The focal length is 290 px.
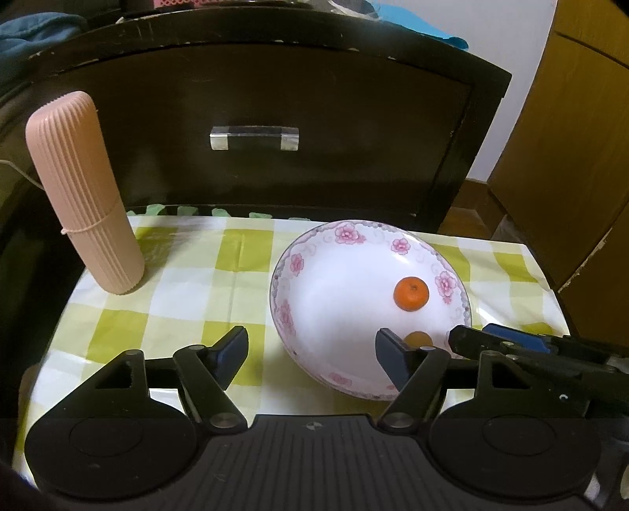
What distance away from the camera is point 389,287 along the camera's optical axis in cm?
28.8

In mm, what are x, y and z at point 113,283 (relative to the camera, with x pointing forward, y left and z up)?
(230, 187, -16)

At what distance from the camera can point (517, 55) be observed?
501 millimetres

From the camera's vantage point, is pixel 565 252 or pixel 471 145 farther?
pixel 565 252

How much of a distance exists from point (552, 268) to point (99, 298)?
911mm

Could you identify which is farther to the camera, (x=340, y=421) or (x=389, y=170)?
(x=389, y=170)

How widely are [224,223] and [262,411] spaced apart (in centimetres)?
20.9

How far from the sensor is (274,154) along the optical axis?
0.309 m

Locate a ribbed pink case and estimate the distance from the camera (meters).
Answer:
(84, 193), 0.160 meters

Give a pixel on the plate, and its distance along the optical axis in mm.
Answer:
(298, 275), 272 mm

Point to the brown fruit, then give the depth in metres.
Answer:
(418, 339), 0.231 metres

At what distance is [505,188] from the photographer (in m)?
0.754

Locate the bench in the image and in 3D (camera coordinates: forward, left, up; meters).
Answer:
[188, 291], at (0.265, 0.119, -0.024)

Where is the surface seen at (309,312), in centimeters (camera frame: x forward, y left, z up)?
(25.7, 0.3, -4.1)

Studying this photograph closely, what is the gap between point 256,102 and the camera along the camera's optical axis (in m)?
0.257

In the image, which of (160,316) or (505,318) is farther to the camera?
(505,318)

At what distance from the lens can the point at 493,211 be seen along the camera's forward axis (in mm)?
823

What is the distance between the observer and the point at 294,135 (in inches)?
10.84

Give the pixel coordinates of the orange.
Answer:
[411, 294]

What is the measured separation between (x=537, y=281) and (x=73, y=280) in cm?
57.5

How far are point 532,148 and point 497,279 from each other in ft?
2.038

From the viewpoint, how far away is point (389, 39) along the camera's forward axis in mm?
211
